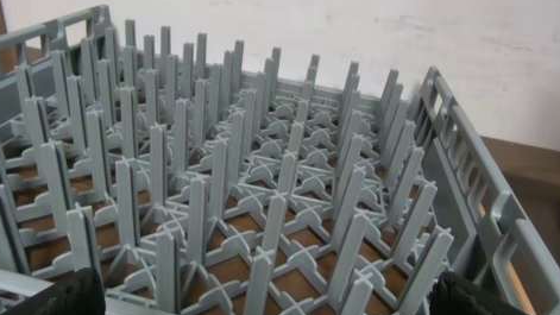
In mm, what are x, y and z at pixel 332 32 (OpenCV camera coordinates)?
(75, -181, 560)

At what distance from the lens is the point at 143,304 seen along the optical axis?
0.829 feet

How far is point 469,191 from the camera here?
0.328 meters

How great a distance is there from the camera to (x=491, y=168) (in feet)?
1.000

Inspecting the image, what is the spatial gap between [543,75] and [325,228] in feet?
1.395

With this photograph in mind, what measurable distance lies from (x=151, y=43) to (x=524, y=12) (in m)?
0.517

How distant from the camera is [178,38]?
595 millimetres

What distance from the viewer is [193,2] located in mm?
567

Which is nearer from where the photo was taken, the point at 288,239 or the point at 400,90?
the point at 288,239

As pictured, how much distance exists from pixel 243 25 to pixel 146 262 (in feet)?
1.304

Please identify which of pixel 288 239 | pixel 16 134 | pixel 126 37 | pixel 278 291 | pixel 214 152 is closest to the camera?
pixel 278 291

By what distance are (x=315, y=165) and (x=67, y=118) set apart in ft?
0.946

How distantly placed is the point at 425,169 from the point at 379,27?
22.8cm

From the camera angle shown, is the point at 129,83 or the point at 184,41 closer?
the point at 129,83

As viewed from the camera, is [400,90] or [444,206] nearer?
[444,206]

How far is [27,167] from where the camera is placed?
0.364m

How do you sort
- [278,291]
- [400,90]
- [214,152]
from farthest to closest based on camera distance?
[400,90], [214,152], [278,291]

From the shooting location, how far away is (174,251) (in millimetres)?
214

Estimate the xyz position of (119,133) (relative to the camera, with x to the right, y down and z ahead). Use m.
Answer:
(-0.176, -0.026, 0.417)

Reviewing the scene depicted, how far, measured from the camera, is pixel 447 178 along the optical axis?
371 millimetres

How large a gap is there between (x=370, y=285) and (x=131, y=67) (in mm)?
457

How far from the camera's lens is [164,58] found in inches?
21.79

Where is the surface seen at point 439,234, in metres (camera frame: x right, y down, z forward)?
(0.100, 0.049, 0.246)
